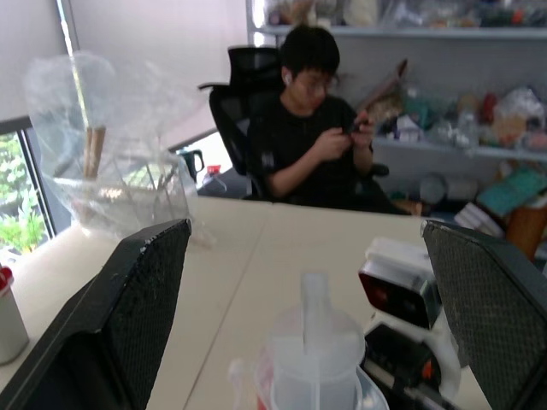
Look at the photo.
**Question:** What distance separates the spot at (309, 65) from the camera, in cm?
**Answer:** 101.8 centimeters

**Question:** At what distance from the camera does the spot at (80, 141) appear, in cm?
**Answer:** 49.1 centimeters

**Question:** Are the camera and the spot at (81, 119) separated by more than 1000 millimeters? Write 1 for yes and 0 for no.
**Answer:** 0

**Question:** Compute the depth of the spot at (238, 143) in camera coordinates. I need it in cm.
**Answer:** 115.9 centimeters

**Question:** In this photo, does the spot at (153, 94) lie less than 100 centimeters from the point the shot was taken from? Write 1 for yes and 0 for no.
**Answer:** 1

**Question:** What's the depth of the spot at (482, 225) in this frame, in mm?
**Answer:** 1433 millimeters

